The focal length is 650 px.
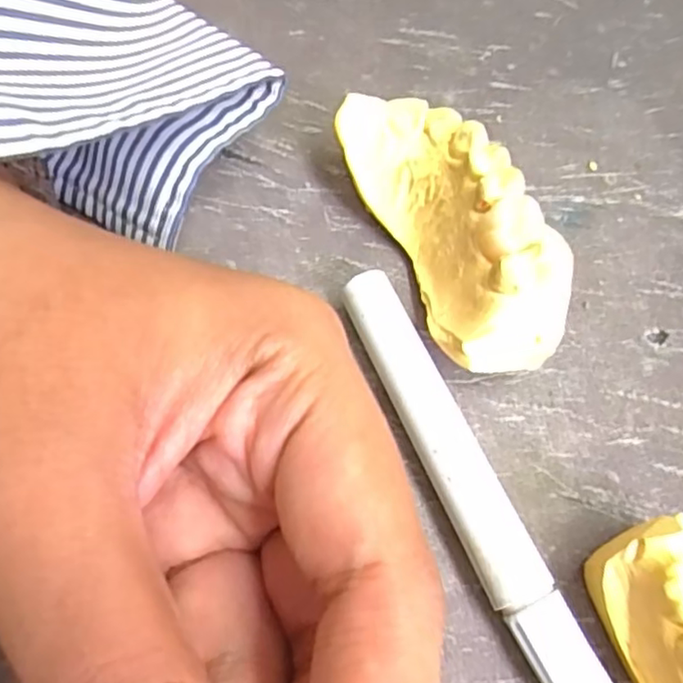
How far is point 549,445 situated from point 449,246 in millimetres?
48

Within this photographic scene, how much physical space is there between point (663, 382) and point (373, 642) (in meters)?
0.10

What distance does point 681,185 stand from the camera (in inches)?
6.36

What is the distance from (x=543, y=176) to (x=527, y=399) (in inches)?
2.31

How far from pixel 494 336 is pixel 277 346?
0.05 metres

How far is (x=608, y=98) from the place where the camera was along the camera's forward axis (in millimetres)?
172

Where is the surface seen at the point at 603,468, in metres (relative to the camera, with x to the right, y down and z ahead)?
(0.055, 0.026, 0.136)

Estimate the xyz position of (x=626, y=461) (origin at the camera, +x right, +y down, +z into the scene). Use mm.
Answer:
(60, 25, 136)

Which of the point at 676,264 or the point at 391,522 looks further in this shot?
the point at 676,264

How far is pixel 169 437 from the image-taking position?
9.1 cm

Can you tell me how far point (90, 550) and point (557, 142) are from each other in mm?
146

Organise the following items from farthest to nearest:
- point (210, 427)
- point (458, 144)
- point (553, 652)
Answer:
1. point (458, 144)
2. point (553, 652)
3. point (210, 427)

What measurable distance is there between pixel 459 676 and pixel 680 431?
68 millimetres

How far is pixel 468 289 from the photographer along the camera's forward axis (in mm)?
135

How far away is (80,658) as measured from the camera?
0.07 m

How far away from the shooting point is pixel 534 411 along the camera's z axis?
0.14 m

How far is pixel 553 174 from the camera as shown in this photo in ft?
0.54

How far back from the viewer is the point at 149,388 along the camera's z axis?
89 mm

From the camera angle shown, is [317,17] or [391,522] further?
[317,17]

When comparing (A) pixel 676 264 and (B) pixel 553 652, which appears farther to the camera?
(A) pixel 676 264

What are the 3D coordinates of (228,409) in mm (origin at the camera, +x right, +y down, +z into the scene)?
(-16, 9, 91)

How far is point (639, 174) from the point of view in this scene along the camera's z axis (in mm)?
163

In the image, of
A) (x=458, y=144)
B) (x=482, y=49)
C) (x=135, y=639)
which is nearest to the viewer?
(x=135, y=639)
